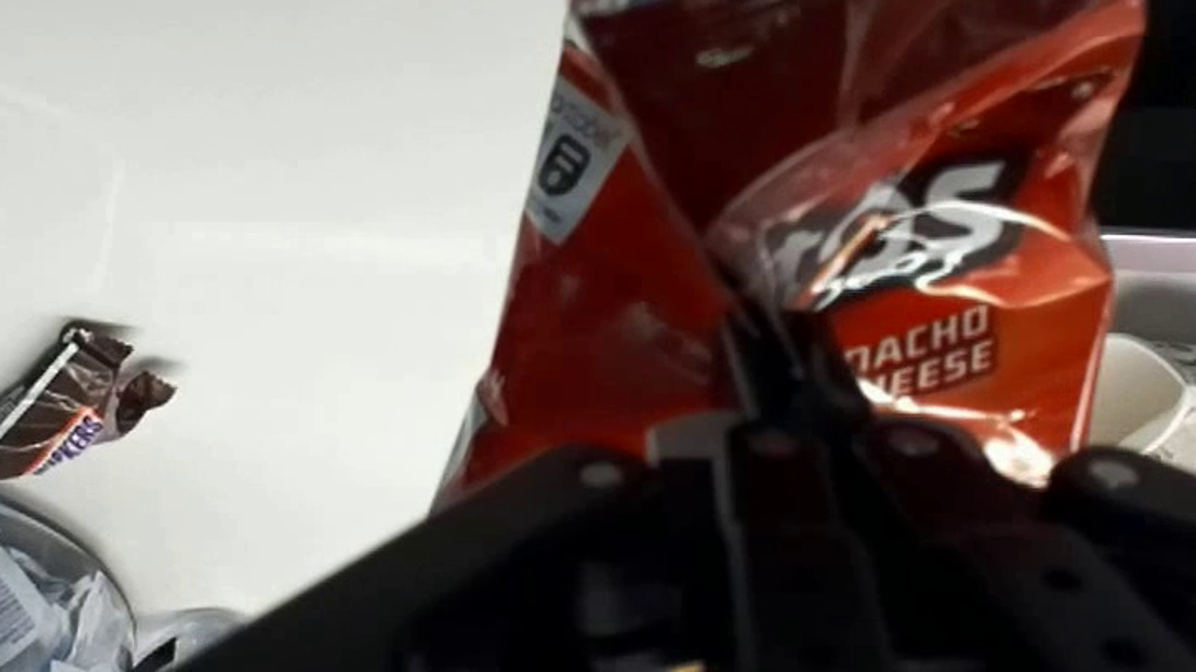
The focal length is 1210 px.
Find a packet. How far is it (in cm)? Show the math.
Pixel: (933, 163)
Opposite edges: (550, 105), (1097, 170)
Size in pixels = sqrt((1097 - 550)^2 + (170 - 105)^2) = 551 px
Real size: about 6.9 cm
Distance = focal length * real size / size in pixels = 1210 * 6.9 / 551 = 15.2 cm
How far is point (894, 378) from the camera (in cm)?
16.1
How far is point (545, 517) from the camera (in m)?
0.11
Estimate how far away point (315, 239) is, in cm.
37.3
